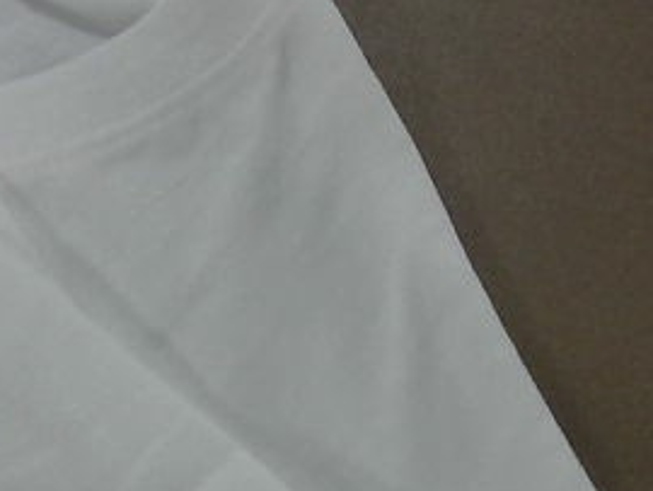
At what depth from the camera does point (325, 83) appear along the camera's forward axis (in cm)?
23.3

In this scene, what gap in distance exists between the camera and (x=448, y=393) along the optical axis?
0.671 feet

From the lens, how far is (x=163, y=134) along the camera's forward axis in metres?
0.241

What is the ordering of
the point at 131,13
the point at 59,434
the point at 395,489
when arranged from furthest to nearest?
the point at 131,13 > the point at 59,434 > the point at 395,489

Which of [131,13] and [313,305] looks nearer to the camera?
[313,305]

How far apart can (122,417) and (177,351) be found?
16 millimetres

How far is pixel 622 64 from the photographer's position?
0.219 metres

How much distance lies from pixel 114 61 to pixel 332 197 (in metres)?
0.062

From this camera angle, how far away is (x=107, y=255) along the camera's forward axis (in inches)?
9.23

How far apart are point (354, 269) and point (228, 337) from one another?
28 millimetres

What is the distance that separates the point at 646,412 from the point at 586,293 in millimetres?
25

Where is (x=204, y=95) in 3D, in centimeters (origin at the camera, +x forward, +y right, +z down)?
(24.0, -2.6, -3.2)

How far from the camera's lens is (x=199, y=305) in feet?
0.738

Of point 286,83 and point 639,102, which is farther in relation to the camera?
point 286,83

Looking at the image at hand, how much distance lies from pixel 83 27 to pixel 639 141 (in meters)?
0.126

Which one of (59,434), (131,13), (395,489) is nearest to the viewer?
(395,489)

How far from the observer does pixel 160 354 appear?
223 millimetres

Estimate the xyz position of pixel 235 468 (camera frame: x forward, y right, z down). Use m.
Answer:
(0.211, -0.017, 0.042)

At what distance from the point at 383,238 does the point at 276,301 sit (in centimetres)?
2.4

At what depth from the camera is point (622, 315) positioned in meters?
0.202

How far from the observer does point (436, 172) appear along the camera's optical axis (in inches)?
8.75

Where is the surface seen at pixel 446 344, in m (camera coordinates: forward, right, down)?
(0.208, 0.022, 0.019)

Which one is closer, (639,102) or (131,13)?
(639,102)
